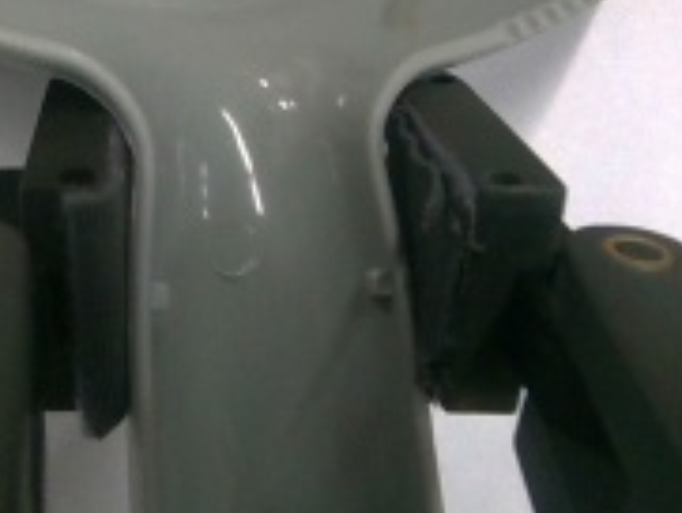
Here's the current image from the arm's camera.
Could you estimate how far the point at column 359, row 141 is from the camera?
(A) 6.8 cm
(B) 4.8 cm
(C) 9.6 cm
(C)
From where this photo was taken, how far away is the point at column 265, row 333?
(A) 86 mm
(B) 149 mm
(A)
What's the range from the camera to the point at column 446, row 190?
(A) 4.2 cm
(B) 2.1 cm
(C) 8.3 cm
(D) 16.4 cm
(C)
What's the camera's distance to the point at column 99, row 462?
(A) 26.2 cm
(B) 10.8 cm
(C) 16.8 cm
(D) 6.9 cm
(B)
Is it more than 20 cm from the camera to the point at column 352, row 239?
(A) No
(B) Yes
(A)
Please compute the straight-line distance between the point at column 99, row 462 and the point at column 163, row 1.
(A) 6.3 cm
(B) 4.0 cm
(A)
